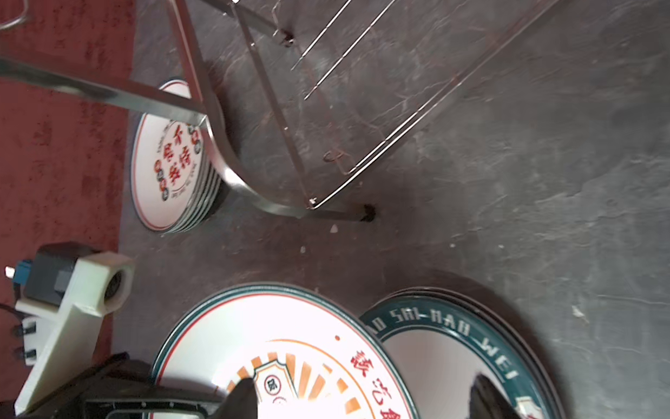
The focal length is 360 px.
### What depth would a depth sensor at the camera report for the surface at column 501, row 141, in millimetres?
275

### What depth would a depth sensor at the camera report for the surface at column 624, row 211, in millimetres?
225

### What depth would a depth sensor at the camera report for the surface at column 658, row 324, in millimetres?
212

